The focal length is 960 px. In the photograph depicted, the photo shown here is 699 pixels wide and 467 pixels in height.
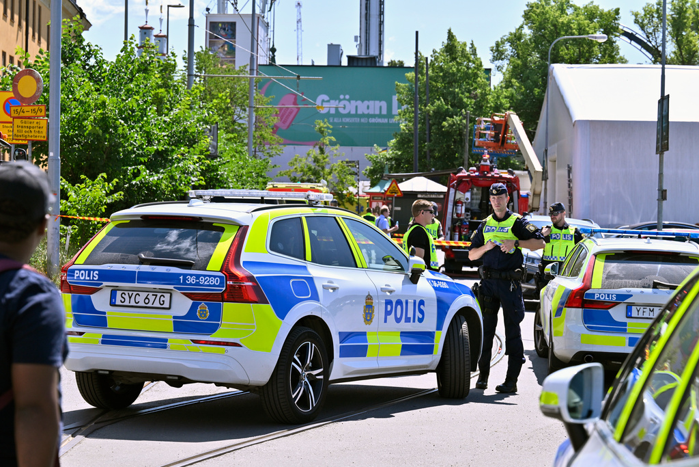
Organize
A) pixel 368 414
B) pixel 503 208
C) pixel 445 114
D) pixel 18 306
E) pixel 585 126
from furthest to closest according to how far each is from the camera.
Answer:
pixel 445 114, pixel 585 126, pixel 503 208, pixel 368 414, pixel 18 306

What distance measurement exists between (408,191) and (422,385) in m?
29.4

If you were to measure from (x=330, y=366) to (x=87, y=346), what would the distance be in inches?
69.4

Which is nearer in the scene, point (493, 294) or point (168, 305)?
point (168, 305)

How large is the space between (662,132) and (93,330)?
58.7 ft

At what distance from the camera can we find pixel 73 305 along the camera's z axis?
21.7ft

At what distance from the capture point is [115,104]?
20.8 meters

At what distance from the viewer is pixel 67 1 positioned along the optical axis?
49.9m

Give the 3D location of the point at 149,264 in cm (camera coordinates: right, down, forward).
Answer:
(-135, 21, 643)

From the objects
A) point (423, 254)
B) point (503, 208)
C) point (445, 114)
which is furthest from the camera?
point (445, 114)

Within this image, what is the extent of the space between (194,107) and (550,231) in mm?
14817

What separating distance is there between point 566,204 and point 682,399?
36.6m

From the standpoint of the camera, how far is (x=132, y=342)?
6398 millimetres

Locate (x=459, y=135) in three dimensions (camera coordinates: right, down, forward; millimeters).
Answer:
(6785, -6087, 59250)

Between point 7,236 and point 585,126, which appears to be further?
point 585,126

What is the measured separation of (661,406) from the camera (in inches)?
104

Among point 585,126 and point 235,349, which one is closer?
point 235,349

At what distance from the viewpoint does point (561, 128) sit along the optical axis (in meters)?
39.7

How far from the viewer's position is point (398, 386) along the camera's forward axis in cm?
912

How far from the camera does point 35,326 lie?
2.35m

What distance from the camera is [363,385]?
30.3 ft

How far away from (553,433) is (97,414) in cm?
336

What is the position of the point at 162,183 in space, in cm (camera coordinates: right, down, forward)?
(-411, -109, 2100)
